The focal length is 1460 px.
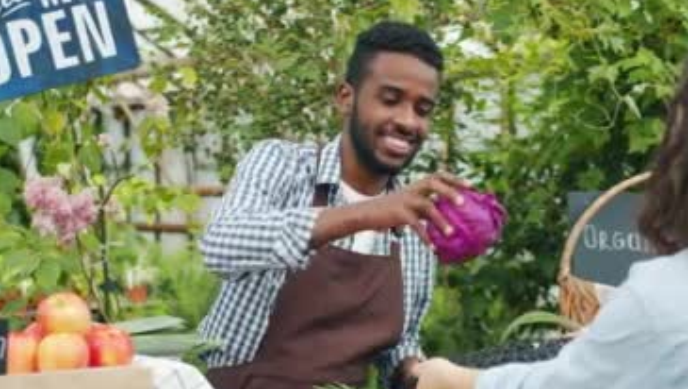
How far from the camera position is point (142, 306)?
5878 mm

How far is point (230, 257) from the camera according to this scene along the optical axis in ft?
11.0

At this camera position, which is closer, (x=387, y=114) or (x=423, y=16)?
(x=387, y=114)

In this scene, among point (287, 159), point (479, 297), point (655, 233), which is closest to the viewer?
point (655, 233)

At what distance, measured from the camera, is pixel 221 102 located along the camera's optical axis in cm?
649

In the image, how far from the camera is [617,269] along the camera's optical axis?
3.59 metres

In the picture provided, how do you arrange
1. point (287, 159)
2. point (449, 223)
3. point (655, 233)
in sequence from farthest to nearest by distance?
point (287, 159), point (449, 223), point (655, 233)

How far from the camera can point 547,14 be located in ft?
16.4

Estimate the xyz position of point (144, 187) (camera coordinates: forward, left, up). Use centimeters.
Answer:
(600, 81, 3)

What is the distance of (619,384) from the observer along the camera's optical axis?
204 cm

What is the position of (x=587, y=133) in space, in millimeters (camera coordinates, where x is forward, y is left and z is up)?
(5704, -950, 240)

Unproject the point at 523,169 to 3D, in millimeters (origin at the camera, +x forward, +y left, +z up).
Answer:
(6253, -767, 109)

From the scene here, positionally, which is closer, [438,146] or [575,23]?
[575,23]

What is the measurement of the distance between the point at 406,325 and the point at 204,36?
330 cm

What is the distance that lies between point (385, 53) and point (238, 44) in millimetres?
3008

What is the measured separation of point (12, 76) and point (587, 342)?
204 cm

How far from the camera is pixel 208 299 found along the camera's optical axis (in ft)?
27.7

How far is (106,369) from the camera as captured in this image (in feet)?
9.26

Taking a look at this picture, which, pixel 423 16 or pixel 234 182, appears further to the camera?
pixel 423 16

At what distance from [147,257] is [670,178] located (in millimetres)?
8610

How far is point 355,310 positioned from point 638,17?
2394 millimetres

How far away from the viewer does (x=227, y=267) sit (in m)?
3.38

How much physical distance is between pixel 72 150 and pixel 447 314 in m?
2.27
